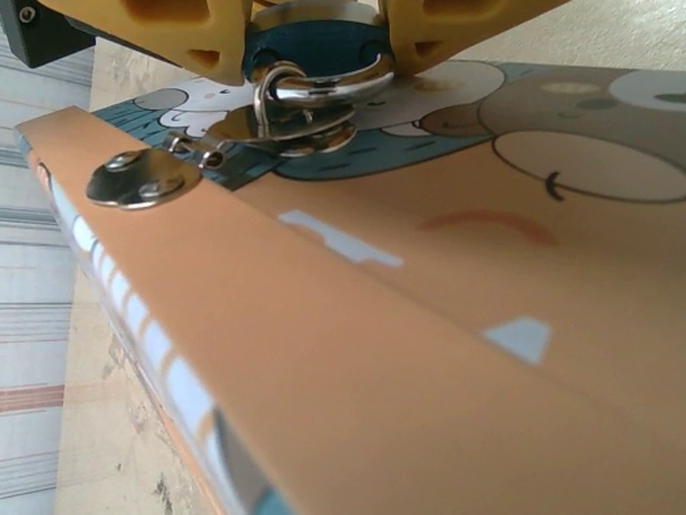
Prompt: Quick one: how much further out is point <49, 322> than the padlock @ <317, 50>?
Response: 55.8 centimetres.

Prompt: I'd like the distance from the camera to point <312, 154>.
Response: 6.8 centimetres.

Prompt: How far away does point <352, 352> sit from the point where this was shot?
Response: 3.8 centimetres.

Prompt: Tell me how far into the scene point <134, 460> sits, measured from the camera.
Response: 39.6 centimetres.

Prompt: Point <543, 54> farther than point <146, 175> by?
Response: 9.1 centimetres.

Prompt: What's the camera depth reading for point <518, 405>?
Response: 3.4 centimetres.

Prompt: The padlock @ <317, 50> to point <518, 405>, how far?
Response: 6.3 centimetres.

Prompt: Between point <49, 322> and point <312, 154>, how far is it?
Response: 68.5 centimetres.

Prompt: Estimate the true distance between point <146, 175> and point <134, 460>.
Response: 40.0 centimetres.

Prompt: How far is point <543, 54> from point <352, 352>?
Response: 14.4 centimetres.

